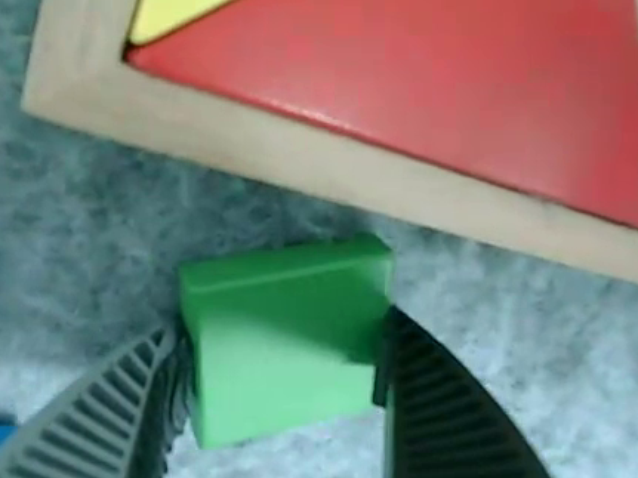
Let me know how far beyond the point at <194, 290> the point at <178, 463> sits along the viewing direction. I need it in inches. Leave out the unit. 1.0
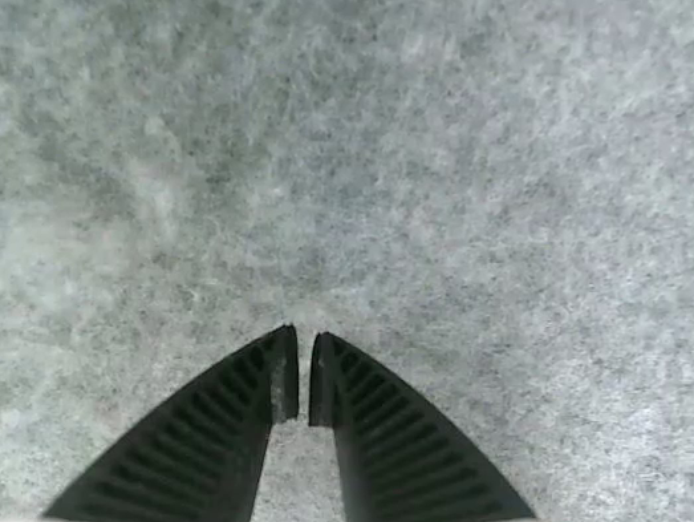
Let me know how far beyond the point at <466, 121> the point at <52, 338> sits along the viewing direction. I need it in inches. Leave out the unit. 1.2
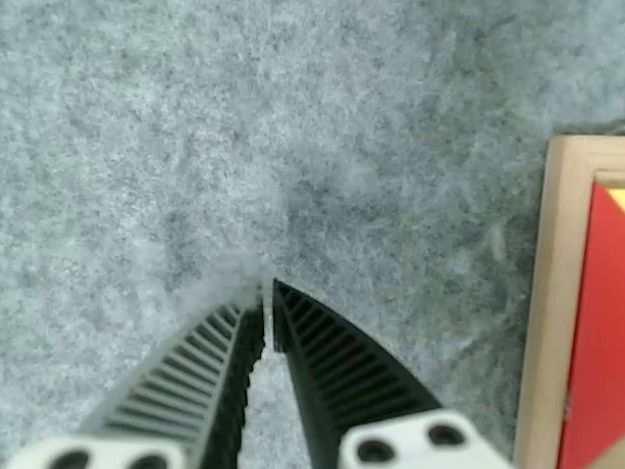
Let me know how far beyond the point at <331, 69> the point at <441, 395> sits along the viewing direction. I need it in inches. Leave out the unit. 0.8
